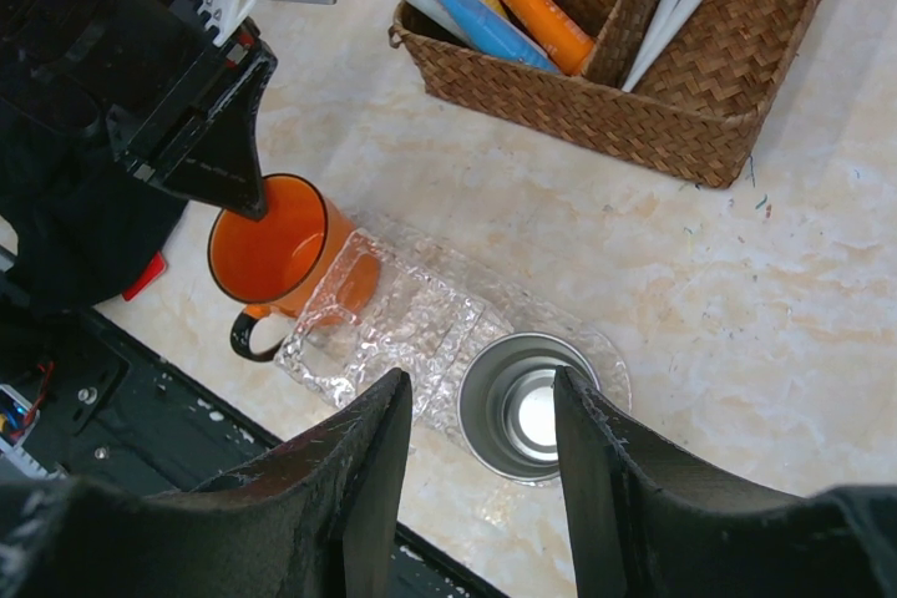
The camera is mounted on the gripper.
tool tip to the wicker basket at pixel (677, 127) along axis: 0.215 metres.
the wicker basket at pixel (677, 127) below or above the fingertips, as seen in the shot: Above.
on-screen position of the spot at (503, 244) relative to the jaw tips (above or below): Above.
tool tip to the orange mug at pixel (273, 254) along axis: 0.197 metres.
